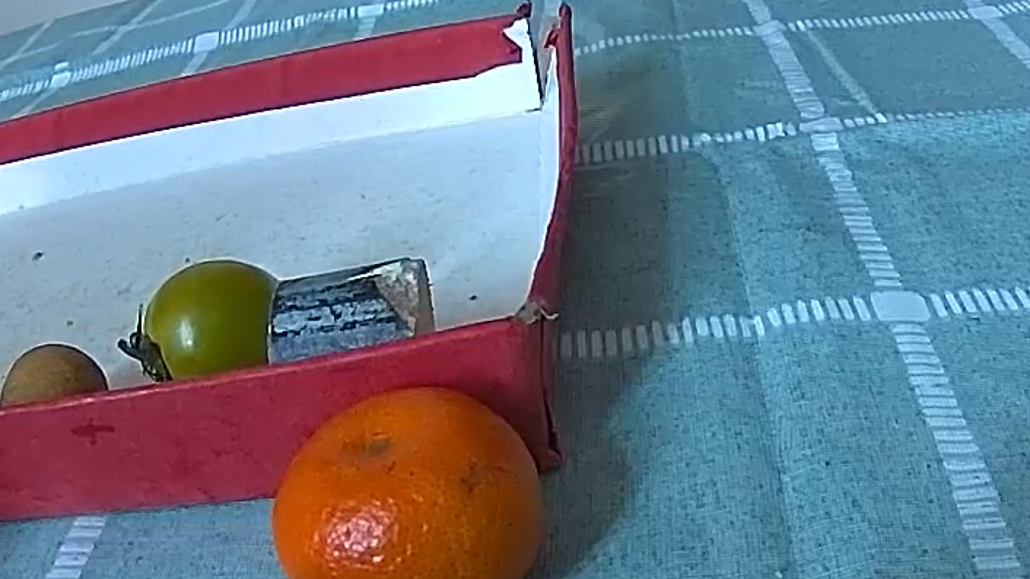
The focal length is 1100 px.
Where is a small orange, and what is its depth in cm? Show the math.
Pixel: (406, 517)
Edges: (287, 577), (530, 456)
Size in pixels = √((530 - 287)² + (577 - 456)²) = 271 px
Actual size ≈ 4.4 cm
Distance from the camera = focal length · actual size / size in pixels = 1100 · 4.4 / 271 = 17.9 cm
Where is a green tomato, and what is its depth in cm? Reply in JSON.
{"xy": [212, 312], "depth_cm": 23.3}
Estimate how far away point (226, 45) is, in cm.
52.1
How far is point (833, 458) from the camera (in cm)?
20.1
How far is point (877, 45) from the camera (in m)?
0.379
